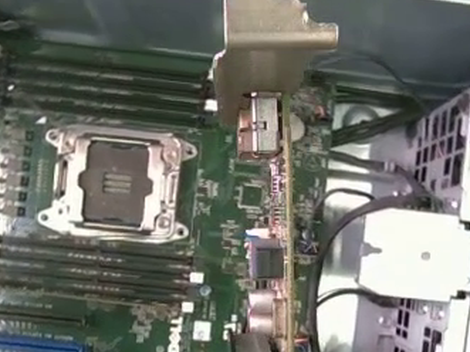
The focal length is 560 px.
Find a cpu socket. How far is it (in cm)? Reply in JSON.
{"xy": [117, 173], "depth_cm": 38.5}
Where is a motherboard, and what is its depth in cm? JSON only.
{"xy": [88, 232], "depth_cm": 38.5}
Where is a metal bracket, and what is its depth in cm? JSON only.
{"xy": [271, 39], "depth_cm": 12.4}
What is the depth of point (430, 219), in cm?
31.3
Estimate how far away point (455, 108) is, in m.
0.339
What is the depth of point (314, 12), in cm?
27.6
